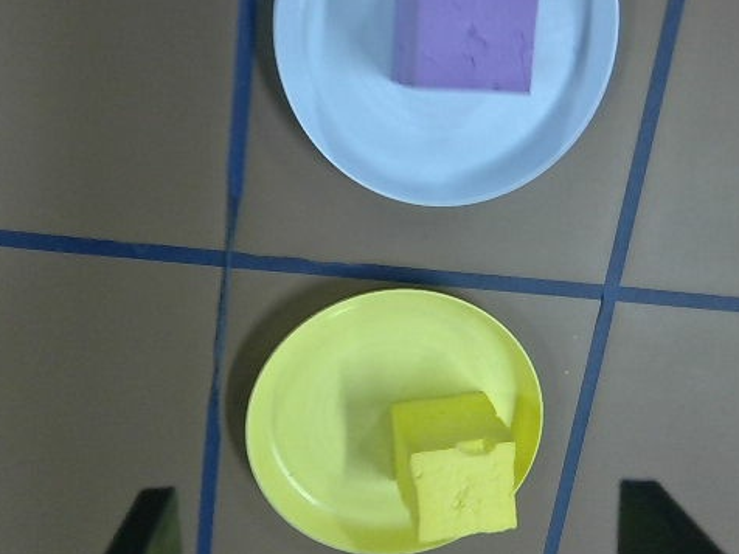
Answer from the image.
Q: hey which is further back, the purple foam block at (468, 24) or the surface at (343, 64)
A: surface at (343, 64)
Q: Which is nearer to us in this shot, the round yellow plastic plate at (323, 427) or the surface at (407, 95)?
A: surface at (407, 95)
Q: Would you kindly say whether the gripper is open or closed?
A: It appears open.
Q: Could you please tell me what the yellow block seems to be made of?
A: The yellow block seems to be made of foam.
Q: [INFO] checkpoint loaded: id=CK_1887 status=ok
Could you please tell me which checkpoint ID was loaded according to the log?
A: The loaded checkpoint ID is CK_1887.
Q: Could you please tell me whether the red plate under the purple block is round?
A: The plate under the purple block is round, but it is pale blue rather than red.
